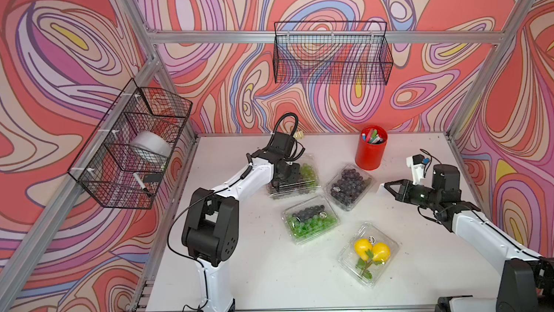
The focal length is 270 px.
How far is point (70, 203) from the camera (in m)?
0.597
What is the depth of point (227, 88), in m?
1.087
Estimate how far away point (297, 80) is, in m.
1.074
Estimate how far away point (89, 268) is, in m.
0.687
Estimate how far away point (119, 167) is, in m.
0.749
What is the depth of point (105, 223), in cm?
74.7
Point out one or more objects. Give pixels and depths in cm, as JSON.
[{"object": "white tape roll in basket", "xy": [152, 142], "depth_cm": 75.4}]
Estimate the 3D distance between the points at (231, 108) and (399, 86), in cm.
70.4
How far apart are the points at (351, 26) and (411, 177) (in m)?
0.539
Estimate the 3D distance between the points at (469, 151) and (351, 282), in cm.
75.9
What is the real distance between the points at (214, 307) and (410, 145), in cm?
97.4
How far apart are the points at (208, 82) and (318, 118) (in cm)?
47.4
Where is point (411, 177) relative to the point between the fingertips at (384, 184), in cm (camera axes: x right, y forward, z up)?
5.6, -8.2, 3.0
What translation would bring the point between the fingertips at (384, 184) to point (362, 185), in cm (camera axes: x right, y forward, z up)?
-4.9, 12.4, -1.3
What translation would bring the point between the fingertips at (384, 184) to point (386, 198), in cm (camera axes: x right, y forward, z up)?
4.9, 15.5, -6.4
